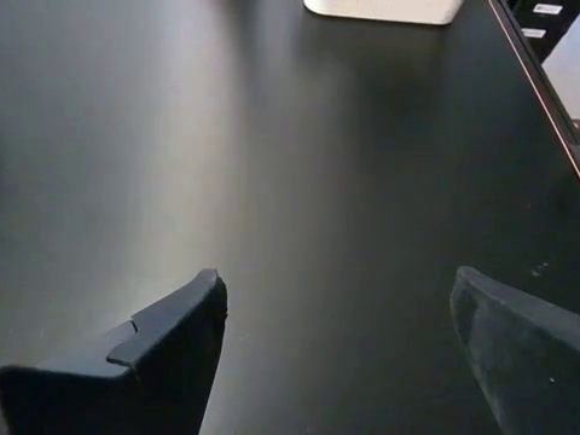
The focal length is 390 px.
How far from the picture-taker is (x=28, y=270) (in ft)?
0.84

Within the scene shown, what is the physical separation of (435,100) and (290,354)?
283 millimetres

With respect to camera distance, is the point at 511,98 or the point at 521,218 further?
the point at 511,98

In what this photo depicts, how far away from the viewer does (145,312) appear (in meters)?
0.08

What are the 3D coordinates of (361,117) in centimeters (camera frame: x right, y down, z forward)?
(6.6, -9.2, 35.8)

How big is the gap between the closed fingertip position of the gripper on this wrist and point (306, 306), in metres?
0.15

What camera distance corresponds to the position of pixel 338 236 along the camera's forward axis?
0.946 ft

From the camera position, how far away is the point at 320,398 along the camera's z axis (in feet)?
0.75

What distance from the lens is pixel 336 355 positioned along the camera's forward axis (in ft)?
0.79

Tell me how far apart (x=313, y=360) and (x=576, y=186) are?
0.28 metres

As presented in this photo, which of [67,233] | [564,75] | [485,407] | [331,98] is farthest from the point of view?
[564,75]

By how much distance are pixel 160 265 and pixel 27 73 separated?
0.23 metres

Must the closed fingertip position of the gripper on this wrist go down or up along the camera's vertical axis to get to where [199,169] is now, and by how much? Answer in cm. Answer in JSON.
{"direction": "up", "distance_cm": 5.8}

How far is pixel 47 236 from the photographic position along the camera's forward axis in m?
0.27

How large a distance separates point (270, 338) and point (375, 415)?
0.08 m

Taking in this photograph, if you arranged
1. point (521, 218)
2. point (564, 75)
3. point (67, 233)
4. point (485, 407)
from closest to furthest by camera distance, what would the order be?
point (485, 407)
point (67, 233)
point (521, 218)
point (564, 75)

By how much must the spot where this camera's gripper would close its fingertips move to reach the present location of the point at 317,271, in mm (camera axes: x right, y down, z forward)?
(5, 17, 162)

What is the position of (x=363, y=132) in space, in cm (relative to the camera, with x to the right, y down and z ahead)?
(6.5, -7.6, 34.9)

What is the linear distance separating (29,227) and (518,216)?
1.208 feet

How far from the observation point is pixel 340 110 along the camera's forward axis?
0.36m

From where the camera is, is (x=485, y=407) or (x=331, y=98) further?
(x=331, y=98)

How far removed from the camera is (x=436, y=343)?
0.25 meters

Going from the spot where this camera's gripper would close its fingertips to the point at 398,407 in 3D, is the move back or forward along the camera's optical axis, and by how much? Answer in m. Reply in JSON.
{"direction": "forward", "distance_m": 0.119}

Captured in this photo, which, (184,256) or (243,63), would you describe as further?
(243,63)

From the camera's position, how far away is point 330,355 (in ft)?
0.79

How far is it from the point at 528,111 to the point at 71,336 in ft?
1.44

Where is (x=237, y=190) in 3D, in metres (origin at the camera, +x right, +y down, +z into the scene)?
(-0.040, -0.021, 0.303)
